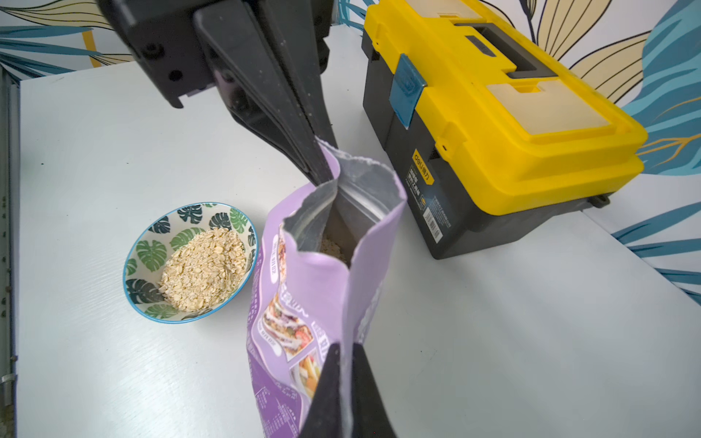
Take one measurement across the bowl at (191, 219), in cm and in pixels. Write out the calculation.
Actual span: about 11.4 cm
Opposite edges: (160, 217), (220, 307)
Span in the image = sqrt((220 - 160)^2 + (307 - 217)^2) = 108 px
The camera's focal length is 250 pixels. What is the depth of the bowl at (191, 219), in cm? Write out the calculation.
Distance = focal length * actual span / span in the image = 250 * 11.4 / 108 = 26.4 cm
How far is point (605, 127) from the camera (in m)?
0.219
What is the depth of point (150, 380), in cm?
23.4
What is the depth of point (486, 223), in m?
0.223
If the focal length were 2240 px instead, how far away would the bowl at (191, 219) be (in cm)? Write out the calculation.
Distance = focal length * actual span / span in the image = 2240 * 11.4 / 108 = 236.4 cm
